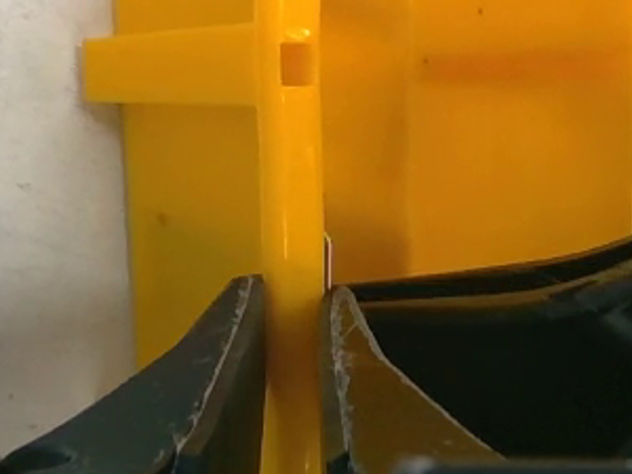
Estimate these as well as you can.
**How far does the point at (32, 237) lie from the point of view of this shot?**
7.5 in

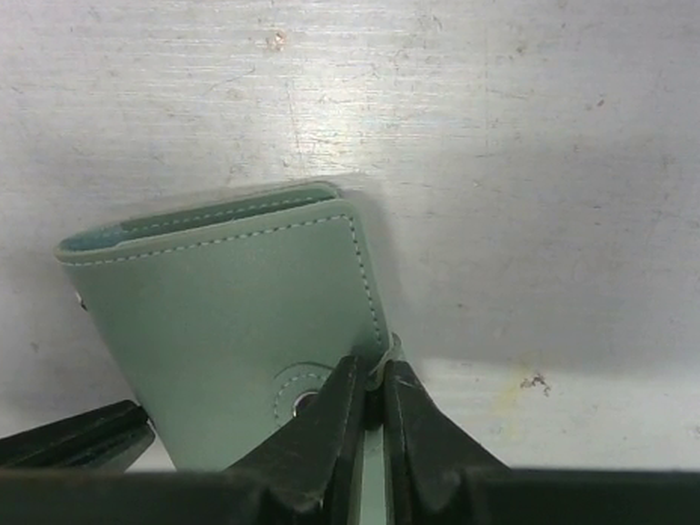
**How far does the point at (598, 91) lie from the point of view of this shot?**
4.6 in

